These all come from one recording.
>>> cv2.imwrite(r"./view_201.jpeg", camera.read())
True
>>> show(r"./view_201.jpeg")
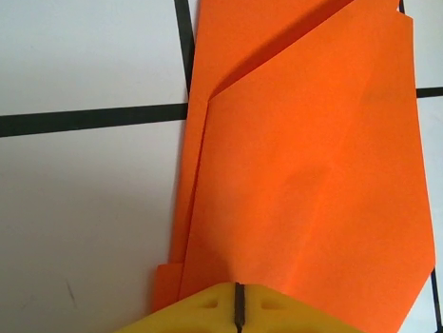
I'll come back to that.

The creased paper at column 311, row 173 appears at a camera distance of 11.2 cm.
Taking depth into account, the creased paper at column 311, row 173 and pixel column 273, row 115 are 2.3 cm apart.
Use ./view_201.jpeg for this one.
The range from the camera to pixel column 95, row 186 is 8.0 cm.
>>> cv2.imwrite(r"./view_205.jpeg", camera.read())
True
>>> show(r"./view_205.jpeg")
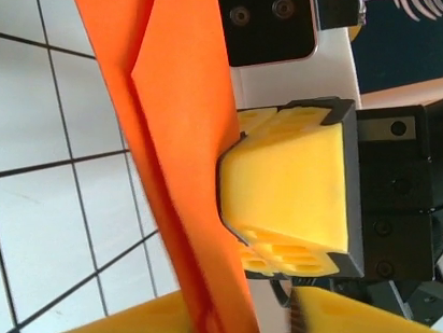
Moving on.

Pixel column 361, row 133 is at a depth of 16.8 cm.
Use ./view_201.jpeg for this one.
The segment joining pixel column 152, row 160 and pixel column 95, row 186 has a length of 1.4 cm.
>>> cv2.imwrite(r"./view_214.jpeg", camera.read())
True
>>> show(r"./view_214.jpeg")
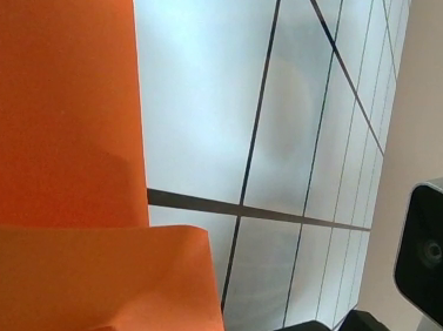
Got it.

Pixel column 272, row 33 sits 17.7 cm from the camera.
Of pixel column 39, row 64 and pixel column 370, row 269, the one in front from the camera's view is pixel column 39, row 64.
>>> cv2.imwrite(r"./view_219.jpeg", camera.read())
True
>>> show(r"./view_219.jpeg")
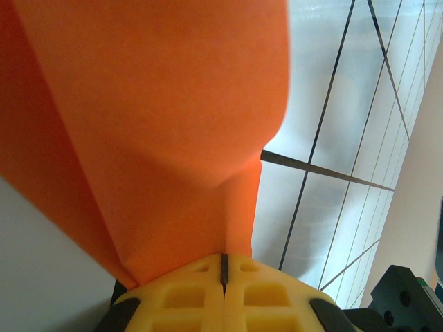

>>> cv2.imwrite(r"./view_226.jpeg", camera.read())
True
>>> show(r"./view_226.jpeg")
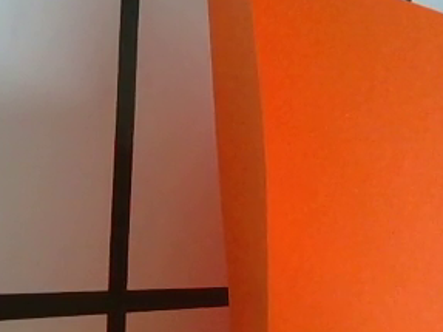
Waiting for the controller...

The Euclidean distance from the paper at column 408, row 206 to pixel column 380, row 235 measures 0.7 cm.
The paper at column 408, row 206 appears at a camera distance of 11.2 cm.
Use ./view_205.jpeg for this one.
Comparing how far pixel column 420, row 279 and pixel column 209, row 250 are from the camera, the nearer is pixel column 209, row 250.
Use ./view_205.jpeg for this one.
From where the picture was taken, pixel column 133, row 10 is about 6.7 cm away.
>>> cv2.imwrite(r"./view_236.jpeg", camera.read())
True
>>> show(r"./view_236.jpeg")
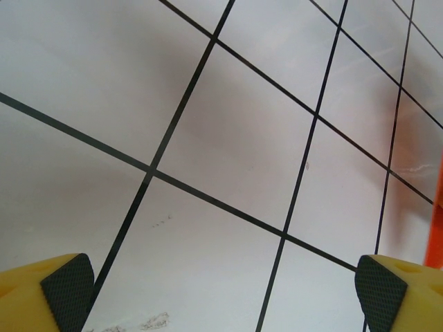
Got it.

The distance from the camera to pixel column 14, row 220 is 11.8 cm.
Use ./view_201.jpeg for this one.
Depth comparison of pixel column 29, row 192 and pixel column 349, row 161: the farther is pixel column 349, row 161.
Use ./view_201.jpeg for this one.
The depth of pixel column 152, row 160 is 8.7 cm.
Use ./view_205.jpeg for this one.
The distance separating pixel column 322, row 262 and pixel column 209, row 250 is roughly 5.3 cm.
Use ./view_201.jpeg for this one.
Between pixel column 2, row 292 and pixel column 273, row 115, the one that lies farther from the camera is pixel column 273, row 115.
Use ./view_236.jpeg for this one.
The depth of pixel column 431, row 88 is 32.2 cm.
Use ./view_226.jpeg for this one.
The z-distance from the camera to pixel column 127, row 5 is 11.3 cm.
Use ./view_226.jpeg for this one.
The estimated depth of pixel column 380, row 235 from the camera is 11.1 cm.
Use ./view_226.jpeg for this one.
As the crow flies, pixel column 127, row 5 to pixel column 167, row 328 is 5.9 cm.
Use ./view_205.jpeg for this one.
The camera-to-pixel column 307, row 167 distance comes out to 10.2 cm.
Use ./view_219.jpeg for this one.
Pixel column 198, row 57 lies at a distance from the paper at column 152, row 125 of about 2.0 cm.
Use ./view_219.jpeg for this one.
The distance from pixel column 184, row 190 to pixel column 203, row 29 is 4.0 cm.
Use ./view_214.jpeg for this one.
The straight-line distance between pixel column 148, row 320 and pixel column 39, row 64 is 5.3 cm.
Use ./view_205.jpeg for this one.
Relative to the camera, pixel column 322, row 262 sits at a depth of 11.7 cm.
